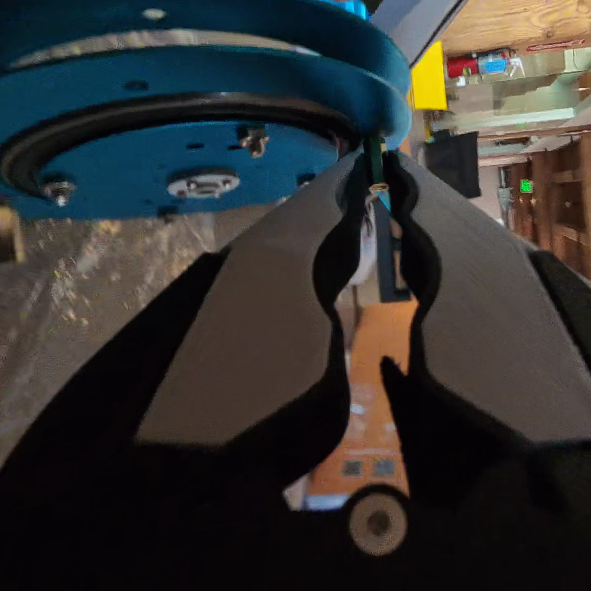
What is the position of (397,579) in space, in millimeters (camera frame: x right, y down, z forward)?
(11, 26, 52)

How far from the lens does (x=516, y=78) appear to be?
12.273 feet

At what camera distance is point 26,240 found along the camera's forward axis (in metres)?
0.166

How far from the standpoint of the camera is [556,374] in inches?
2.72

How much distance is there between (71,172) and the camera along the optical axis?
0.121m

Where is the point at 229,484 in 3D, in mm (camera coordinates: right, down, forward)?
(-6, 21, 66)

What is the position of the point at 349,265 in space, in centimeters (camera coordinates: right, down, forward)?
(1.3, -0.7, 11.0)

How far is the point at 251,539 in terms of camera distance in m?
0.057

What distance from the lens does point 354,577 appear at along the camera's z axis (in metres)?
0.053

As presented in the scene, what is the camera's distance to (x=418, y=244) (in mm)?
97

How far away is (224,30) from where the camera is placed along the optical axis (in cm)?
8.9

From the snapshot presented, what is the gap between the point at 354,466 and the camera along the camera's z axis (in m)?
0.407
